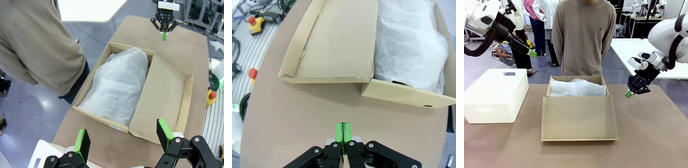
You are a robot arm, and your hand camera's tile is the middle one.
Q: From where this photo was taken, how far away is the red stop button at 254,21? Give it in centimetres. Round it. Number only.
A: 48
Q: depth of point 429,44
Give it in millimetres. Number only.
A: 215
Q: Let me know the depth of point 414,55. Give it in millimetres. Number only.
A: 206
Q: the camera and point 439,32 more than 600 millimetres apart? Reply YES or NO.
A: NO
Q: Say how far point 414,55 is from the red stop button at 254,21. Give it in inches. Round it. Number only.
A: 28
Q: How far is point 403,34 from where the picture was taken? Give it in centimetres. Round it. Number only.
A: 22
